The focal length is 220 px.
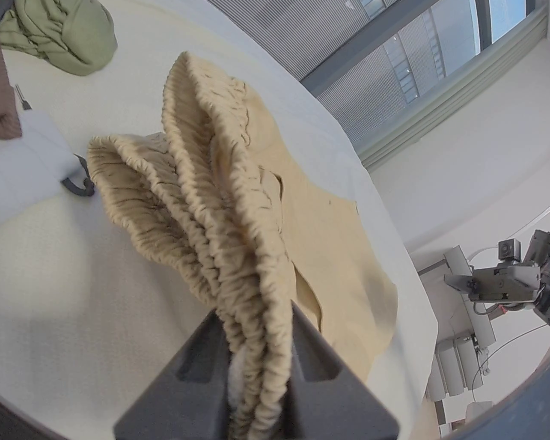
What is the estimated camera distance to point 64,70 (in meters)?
0.103

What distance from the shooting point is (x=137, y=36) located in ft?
0.598

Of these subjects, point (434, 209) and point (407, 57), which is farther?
point (434, 209)

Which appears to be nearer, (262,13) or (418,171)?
(262,13)

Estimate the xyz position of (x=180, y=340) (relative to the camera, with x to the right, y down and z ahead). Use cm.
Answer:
(-5.3, 7.2, 11.6)

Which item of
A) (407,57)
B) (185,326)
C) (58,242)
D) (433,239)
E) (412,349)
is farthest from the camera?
(433,239)

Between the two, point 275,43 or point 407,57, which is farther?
point 407,57

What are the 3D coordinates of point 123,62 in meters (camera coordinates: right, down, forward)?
(-0.152, -0.154, 0.155)

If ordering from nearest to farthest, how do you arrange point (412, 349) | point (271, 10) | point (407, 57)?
point (412, 349), point (271, 10), point (407, 57)

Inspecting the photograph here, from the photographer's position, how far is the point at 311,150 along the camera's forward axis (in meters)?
0.495

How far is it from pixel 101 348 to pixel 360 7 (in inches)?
65.14

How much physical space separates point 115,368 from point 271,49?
145.1 centimetres

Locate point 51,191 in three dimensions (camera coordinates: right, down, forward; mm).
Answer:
(-119, -10, 84)

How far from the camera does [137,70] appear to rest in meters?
0.168

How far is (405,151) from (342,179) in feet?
5.701

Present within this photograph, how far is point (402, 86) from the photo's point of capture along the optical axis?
1.408 m

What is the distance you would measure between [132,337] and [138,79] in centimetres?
22.0

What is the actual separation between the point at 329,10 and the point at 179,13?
110.3 centimetres

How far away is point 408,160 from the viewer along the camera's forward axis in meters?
1.855

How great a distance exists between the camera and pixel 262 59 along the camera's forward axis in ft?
2.159

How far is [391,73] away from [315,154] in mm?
1393

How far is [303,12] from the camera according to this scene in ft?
2.943

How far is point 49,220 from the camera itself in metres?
0.081
